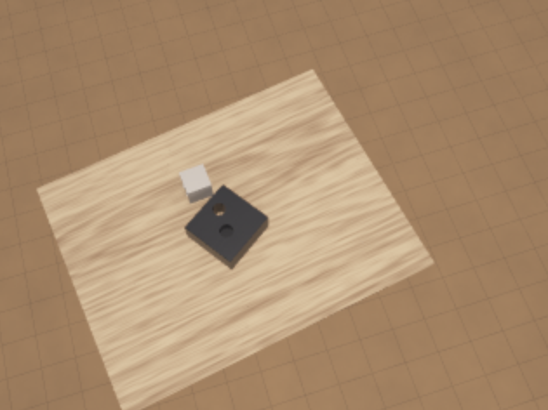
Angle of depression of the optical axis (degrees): 67 degrees
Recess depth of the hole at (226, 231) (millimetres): 11 mm
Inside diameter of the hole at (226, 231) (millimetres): 16 mm
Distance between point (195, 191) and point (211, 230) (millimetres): 50 mm
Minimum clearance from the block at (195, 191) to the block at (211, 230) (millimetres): 8 mm
